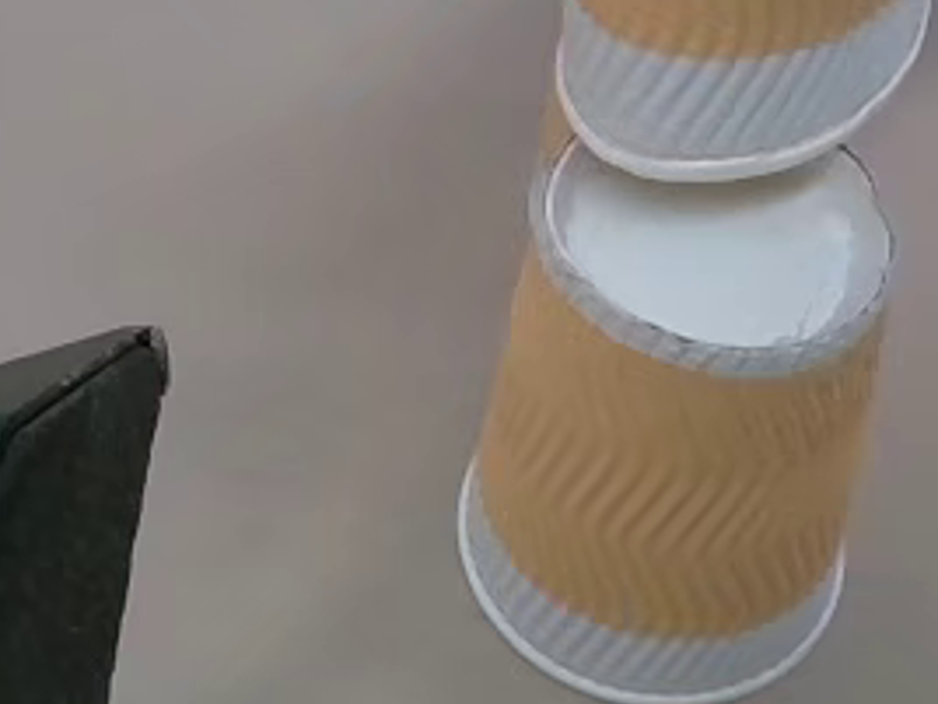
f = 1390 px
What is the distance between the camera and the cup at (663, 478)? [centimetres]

From the lens, the cup at (663, 478) is about 19.2 cm away.

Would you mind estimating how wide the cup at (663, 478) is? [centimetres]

The width of the cup at (663, 478) is 5.6 cm.

